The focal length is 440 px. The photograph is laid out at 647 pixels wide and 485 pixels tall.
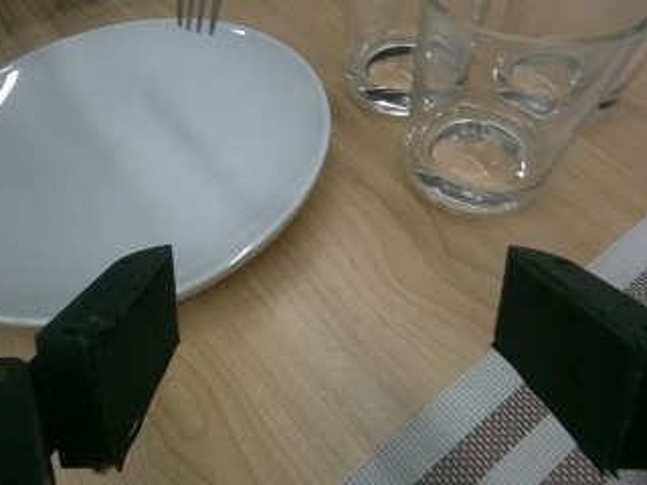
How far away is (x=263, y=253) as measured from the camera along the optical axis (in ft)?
0.617

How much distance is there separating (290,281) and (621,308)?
0.410 feet

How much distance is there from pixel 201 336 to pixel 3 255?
0.095 metres

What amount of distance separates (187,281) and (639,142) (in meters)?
0.222

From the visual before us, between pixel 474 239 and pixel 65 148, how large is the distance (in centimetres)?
20.5

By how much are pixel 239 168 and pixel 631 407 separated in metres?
0.175

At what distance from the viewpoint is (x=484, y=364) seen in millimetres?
158

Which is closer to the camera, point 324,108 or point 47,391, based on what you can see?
point 47,391

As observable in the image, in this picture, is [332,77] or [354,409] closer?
[354,409]

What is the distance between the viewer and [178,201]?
0.647 ft

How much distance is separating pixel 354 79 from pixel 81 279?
0.169 m

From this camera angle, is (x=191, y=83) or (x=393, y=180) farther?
(x=191, y=83)

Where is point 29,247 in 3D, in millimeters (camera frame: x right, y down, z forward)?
(-128, 2, 183)

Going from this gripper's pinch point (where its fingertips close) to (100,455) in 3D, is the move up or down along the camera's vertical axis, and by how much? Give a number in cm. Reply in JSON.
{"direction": "down", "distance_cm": 2.5}

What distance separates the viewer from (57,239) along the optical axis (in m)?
0.187

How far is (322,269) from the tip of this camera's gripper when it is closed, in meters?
0.070

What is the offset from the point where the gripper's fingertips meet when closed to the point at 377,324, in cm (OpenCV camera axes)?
(1.7, 2.3, 5.5)

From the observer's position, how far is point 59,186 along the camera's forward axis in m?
0.205

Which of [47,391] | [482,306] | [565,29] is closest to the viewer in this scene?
[47,391]

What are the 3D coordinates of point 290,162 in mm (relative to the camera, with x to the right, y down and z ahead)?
(-15, -36, 195)

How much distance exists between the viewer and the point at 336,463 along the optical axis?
14.0 centimetres

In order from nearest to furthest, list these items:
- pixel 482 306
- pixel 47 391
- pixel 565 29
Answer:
pixel 47 391, pixel 482 306, pixel 565 29

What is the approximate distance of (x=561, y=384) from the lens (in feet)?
0.259

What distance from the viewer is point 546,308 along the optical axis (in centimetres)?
8.1

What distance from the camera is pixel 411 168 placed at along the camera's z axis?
202 millimetres

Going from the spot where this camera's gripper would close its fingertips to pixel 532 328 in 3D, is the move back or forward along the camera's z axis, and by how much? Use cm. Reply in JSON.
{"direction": "back", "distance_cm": 2.8}

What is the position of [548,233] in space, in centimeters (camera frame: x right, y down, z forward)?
(9.5, -0.4, 19.0)
